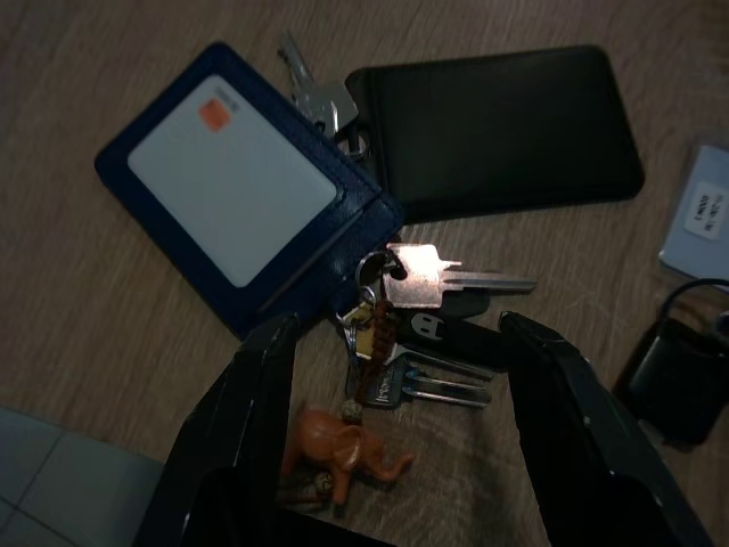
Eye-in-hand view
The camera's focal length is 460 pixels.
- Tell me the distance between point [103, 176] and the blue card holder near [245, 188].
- 5.8 centimetres
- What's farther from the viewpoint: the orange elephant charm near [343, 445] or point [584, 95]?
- point [584, 95]
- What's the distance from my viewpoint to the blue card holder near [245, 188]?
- 16.7 centimetres
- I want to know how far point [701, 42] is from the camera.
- 19.0 centimetres
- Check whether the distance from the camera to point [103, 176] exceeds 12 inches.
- no
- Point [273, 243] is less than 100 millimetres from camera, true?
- no
